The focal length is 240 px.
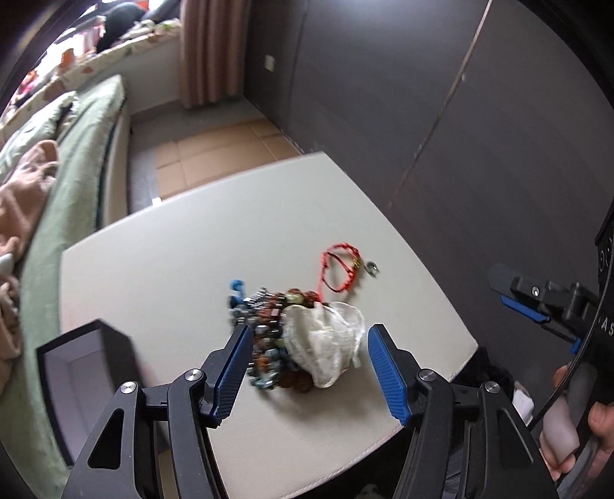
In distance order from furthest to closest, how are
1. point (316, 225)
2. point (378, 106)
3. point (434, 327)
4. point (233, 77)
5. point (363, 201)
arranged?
point (233, 77)
point (378, 106)
point (363, 201)
point (316, 225)
point (434, 327)

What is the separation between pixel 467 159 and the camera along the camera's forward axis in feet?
1.413

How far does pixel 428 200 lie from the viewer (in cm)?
58.8

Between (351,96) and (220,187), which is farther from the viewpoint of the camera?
(351,96)

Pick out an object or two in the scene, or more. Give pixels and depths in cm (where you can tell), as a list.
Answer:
- red string bracelet (340,269)
- white table (192,269): 22.7 cm
- bed (50,200)
- white pouch (326,346): 17.4 cm
- open black box (85,372)

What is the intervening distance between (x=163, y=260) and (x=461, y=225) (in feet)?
2.119

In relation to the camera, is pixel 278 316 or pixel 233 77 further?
pixel 233 77

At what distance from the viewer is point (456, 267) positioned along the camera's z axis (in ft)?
1.916

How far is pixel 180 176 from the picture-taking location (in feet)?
2.924

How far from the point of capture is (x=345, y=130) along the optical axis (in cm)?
74.6

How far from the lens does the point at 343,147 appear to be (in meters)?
0.804

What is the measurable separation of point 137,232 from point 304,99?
951mm

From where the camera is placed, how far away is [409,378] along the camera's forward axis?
7.3 cm

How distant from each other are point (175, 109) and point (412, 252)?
1.745m

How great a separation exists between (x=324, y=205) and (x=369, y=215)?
61mm

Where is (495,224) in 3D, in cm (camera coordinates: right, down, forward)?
(44.8, -10.1, 43.1)

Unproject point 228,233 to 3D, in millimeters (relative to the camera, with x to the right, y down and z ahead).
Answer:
(-91, -38, 255)

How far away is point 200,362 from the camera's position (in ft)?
0.604
